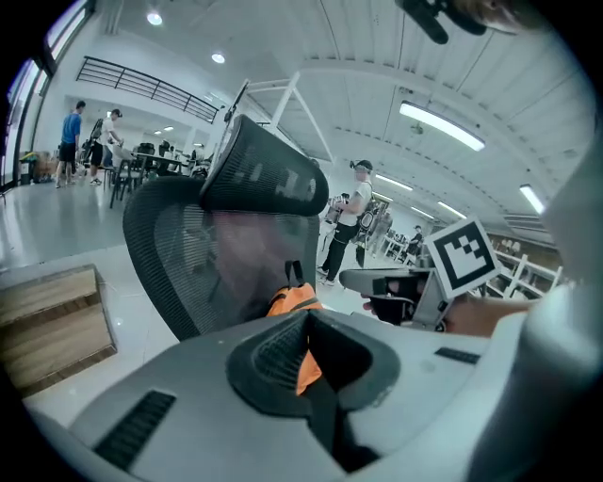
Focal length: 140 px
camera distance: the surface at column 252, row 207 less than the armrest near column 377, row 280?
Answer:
No.
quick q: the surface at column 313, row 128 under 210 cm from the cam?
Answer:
Yes.
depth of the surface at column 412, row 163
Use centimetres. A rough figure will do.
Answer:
About 268 cm.
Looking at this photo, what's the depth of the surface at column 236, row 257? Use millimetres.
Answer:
About 273 mm.
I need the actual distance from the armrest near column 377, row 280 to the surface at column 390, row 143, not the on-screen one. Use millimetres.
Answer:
About 3726 mm.
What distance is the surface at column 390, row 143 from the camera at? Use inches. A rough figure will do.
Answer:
About 100 in.
